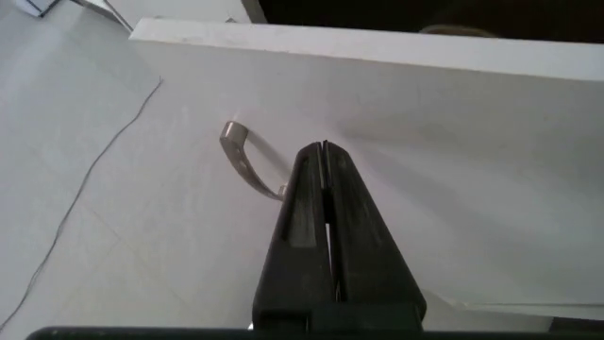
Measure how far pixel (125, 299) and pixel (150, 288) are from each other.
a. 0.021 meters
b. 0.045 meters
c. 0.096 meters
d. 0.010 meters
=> c
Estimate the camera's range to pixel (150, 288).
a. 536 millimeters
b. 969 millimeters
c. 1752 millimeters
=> b
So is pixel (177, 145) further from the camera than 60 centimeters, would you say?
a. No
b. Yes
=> b
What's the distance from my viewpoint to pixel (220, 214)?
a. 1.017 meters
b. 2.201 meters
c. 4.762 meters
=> a
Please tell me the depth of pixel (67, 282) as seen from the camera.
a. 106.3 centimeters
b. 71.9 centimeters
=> a
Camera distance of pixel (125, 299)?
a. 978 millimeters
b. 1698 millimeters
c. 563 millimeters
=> a
